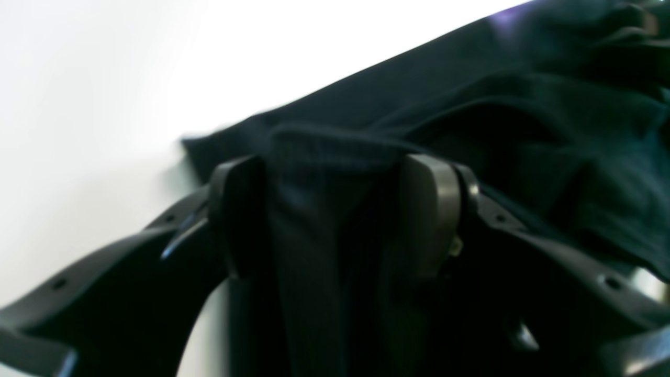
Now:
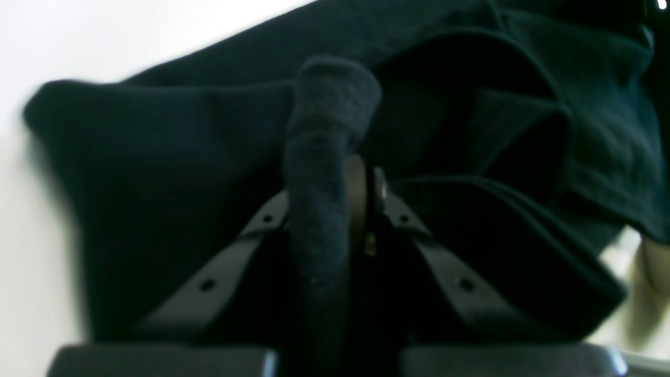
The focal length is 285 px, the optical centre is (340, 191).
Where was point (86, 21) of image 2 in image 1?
[226, 85]
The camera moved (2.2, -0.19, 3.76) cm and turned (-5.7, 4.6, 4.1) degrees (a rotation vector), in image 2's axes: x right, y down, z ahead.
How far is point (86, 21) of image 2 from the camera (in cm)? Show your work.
Same point in image 1: (226, 85)
Lens distortion: small
With the camera's turn undone = (226, 85) rotated by (5.7, -4.6, -4.1) degrees = (184, 57)
Disparity in x = 184 - 86 = 98 px
Pixels from centre = 184 - 340 = -156 px
Depth = (focal length * move right - pixels from centre * move ahead) / disparity = (285 * 2.2 - (-156) * 3.76) / 98 = (627 - (-586.56)) / 98 = 1213.56 / 98 = 12.4 cm
